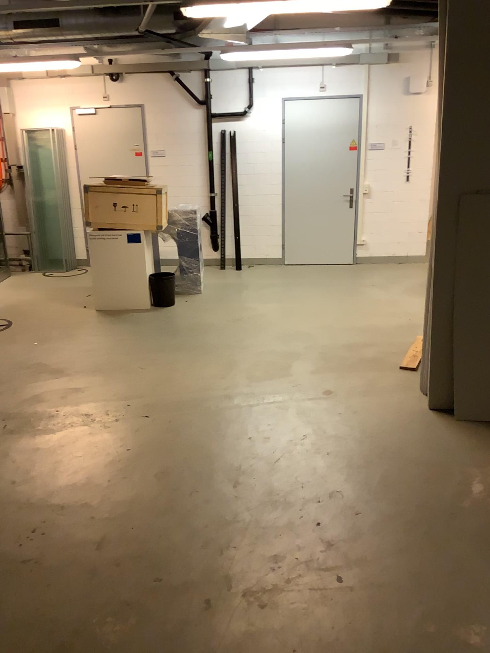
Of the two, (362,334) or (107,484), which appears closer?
(107,484)

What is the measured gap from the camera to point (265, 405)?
3.66m

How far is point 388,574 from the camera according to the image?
2.16 meters

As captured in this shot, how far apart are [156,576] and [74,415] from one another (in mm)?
1618

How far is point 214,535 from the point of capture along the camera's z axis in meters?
2.42

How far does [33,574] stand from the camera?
2.23 m

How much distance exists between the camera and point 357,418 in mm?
3424

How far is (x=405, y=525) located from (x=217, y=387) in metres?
1.83

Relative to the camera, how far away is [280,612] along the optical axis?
200cm

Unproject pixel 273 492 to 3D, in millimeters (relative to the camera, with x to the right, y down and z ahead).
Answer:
(146, 867, 2715)

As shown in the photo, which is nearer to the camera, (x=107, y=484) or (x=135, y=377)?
(x=107, y=484)

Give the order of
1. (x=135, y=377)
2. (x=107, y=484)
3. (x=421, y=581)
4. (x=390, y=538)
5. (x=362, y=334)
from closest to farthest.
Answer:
(x=421, y=581) → (x=390, y=538) → (x=107, y=484) → (x=135, y=377) → (x=362, y=334)

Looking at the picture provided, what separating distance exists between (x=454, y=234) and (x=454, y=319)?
524mm

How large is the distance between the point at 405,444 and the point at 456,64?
2.23 metres

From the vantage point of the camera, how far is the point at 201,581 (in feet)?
7.09

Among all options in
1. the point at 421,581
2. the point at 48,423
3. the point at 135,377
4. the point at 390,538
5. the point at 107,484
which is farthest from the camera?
the point at 135,377

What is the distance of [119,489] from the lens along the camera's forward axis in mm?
2775

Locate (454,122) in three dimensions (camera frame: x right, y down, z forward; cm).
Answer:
(125, -117, 321)

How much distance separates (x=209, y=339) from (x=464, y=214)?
2487 millimetres

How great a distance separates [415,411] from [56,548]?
7.45 feet

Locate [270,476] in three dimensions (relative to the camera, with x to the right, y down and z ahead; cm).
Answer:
(14, 83, 285)

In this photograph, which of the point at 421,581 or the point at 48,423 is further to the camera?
the point at 48,423

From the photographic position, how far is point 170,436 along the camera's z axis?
10.8ft
